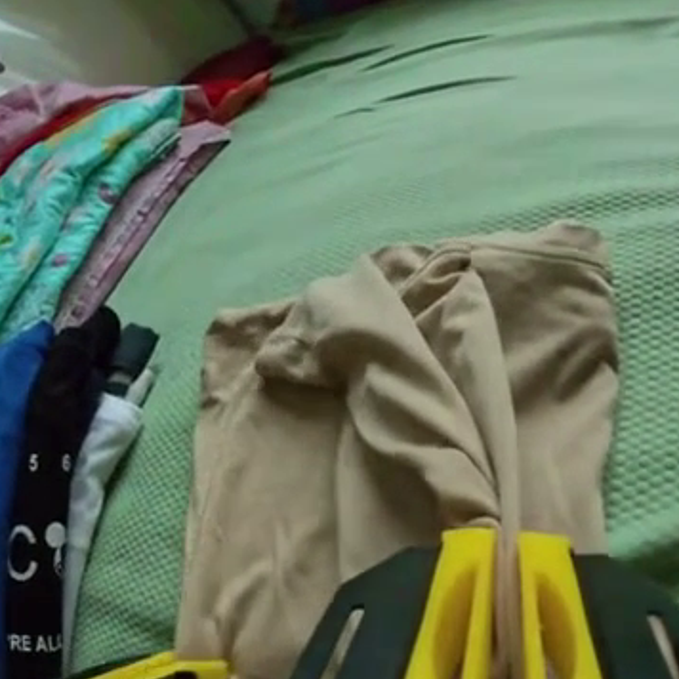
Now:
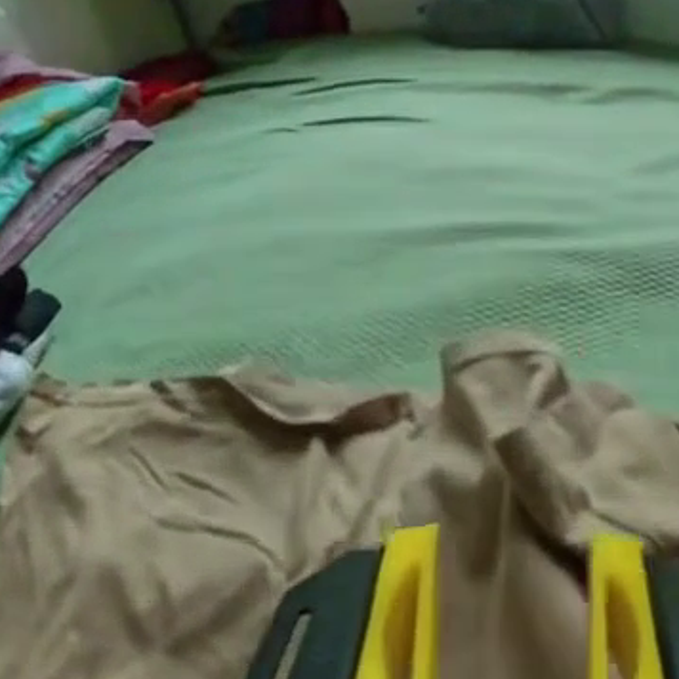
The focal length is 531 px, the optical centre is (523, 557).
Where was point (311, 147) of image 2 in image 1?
[392, 126]
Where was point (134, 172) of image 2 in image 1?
[214, 177]
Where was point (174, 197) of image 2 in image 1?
[258, 200]
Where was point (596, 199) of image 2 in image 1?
out of view
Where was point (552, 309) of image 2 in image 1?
out of view
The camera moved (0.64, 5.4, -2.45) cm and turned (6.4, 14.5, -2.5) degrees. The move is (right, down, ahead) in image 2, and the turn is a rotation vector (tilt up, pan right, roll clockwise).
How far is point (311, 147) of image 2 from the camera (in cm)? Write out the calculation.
In image 1: (392, 126)
Lens distortion: too large to triangulate
Depth by eye ≈ 52.9 cm
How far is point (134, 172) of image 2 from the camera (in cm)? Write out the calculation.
In image 1: (214, 177)
Lens distortion: too large to triangulate
Depth by eye ≈ 57.4 cm
